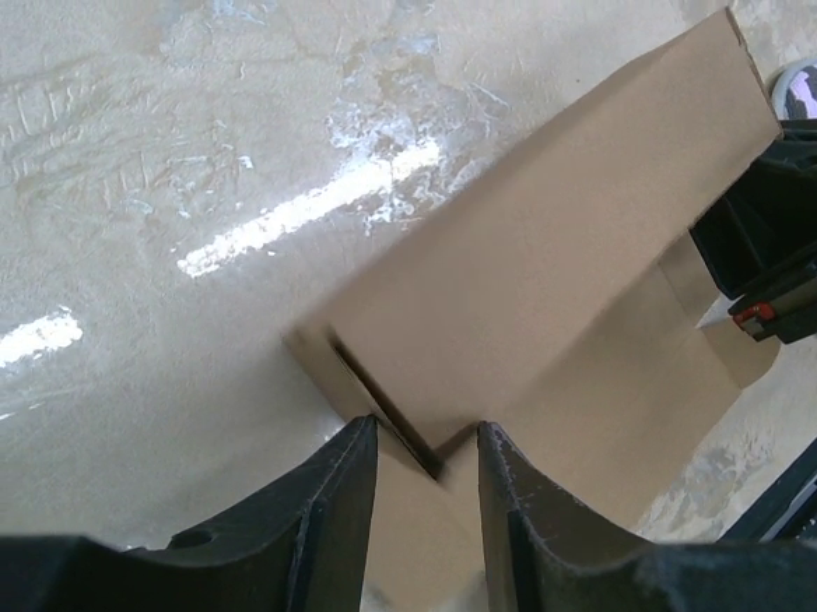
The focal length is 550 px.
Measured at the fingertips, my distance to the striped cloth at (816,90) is 32.8 cm.
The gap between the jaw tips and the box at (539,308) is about 4.7 cm.
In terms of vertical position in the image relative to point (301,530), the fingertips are further up.
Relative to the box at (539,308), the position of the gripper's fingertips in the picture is lower.
